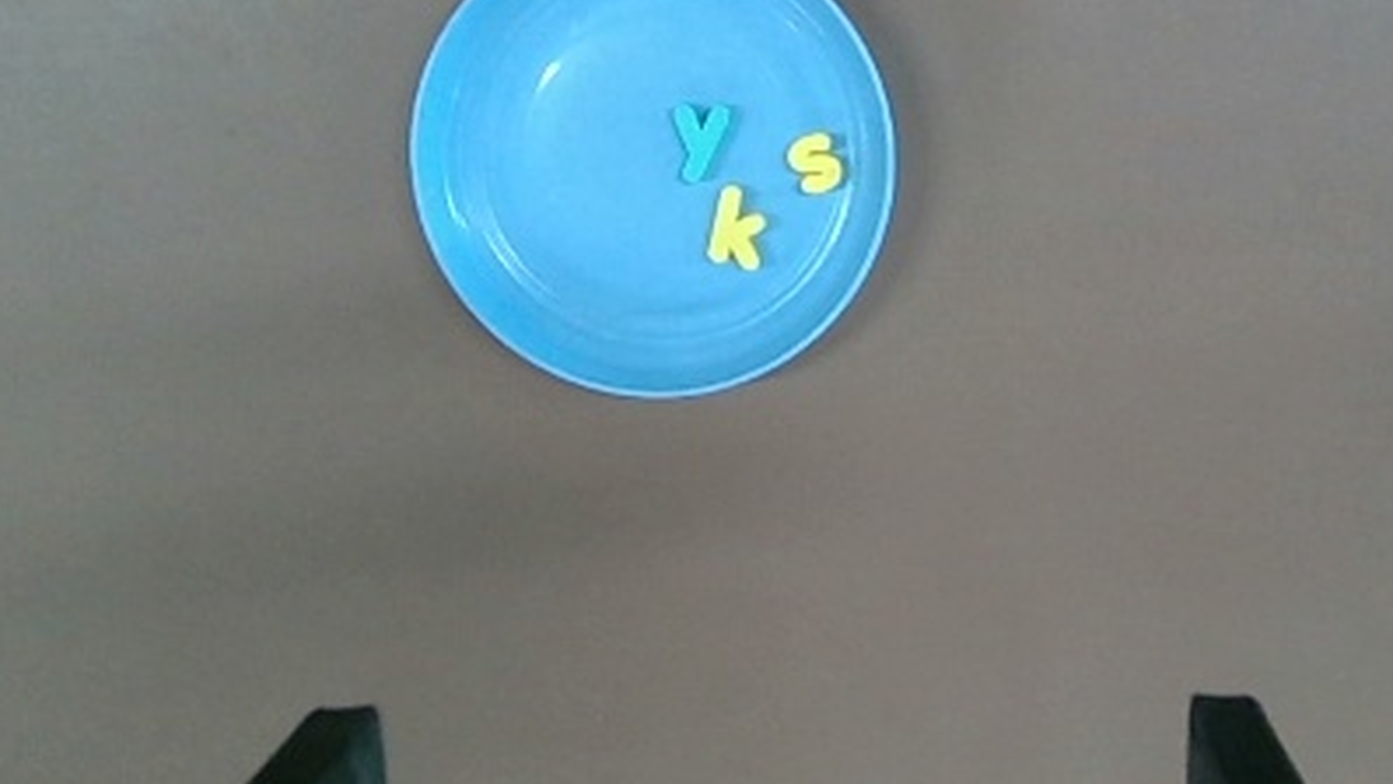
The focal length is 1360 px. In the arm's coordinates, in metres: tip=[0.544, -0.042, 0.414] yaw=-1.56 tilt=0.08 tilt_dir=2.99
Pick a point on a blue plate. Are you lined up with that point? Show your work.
Blue plate: at (568, 197)
Where the gripper would land: (866, 199)
Gap right in the picture ~ -0.126 m
Gap up in the picture ~ 0.001 m
Picture right, in the arm's axes = (cos(yaw), sin(yaw)) = (cos(-1.56), sin(-1.56)) = (0.011, -1.000)
Picture up, in the arm's axes = (-sin(yaw), cos(yaw)) = (1.000, 0.011)
Move = gap right * picture right + gap up * picture up = -0.126 * (0.011, -1.000) + 0.001 * (1.000, 0.011) = (0.000, 0.126) m
New position = tip + move = (0.544, -0.042) + (0.000, 0.126) = (0.544, 0.084) m
Length of the move = sqrt(0.000**2 + 0.126**2) = 0.126 m
Lined up (within 0.02 m)? 0.126 >= 0.02, so no
